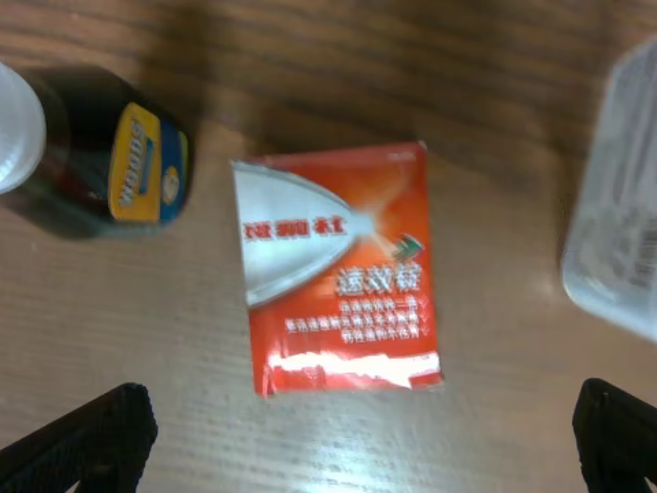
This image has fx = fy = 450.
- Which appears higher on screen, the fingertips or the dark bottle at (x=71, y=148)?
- the dark bottle at (x=71, y=148)
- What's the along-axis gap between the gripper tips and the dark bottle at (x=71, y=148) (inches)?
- 1.4 inches
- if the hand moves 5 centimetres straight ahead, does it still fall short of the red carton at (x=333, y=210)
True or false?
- true
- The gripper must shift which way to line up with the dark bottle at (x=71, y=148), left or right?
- left
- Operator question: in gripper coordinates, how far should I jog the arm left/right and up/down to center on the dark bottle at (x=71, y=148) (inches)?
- left 2.7 inches, up 1.8 inches
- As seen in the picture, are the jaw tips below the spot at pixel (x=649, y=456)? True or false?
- false
